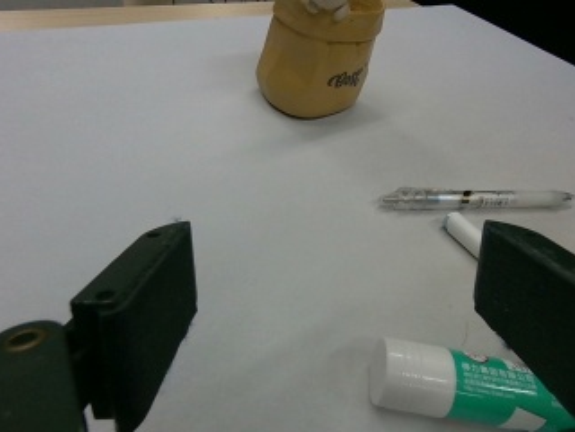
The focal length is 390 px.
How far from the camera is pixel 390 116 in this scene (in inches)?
12.56

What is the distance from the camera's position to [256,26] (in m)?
0.409

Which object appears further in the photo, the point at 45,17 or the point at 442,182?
the point at 45,17

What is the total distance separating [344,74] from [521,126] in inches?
7.33

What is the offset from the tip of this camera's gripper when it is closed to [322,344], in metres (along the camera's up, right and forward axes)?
(-0.048, 0.001, 0.055)

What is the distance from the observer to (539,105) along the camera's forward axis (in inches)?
14.98

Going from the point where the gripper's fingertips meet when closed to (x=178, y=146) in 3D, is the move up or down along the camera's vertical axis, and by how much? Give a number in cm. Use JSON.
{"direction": "up", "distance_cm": 5.1}

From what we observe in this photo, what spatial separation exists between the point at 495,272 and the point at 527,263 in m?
0.010

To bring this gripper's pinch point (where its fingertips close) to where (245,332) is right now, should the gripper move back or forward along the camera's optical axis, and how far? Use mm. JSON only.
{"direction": "forward", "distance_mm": 54}

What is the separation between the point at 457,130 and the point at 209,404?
0.281m

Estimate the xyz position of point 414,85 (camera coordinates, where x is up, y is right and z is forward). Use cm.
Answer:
(12.4, 12.1, 36.6)

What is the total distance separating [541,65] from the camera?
1.530 feet

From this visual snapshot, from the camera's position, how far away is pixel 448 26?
513 millimetres

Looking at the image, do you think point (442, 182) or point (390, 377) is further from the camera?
point (442, 182)

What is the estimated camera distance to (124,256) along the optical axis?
0.265ft

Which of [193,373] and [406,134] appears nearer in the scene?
[193,373]

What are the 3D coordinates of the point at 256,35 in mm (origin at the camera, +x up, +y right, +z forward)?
(181, -31, 391)

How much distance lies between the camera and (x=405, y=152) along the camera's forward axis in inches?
11.17

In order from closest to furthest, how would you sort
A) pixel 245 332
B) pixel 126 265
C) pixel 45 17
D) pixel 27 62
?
1. pixel 126 265
2. pixel 245 332
3. pixel 27 62
4. pixel 45 17

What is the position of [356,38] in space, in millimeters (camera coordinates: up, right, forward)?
(118, 46, 257)

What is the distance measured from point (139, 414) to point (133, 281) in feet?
0.078

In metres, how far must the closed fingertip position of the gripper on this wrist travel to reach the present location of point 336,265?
0.090

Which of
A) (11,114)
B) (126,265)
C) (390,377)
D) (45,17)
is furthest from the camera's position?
(45,17)

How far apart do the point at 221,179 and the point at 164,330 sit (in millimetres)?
162

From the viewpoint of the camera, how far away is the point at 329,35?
248 mm

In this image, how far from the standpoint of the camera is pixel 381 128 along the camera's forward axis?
30.3 cm
